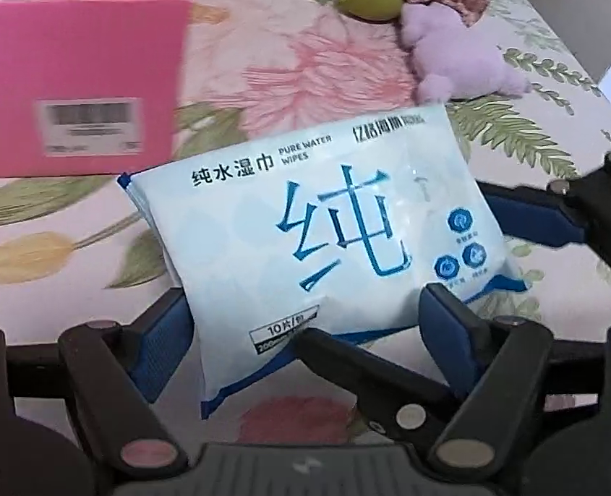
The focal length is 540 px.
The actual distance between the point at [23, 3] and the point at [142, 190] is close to 3.7 inches.
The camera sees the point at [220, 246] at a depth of 5.9 inches.
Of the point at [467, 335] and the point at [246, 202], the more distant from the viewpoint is the point at [246, 202].
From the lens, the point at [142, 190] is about 6.0 inches away.
